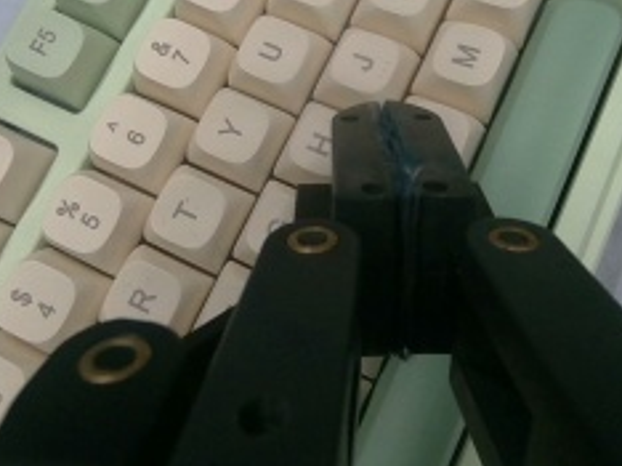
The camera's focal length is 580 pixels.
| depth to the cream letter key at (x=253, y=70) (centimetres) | 12.1 |
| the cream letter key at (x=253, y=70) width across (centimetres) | 1.7 |
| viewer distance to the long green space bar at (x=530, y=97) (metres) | 0.114 |
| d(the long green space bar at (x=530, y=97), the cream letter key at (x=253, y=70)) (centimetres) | 5.7 |
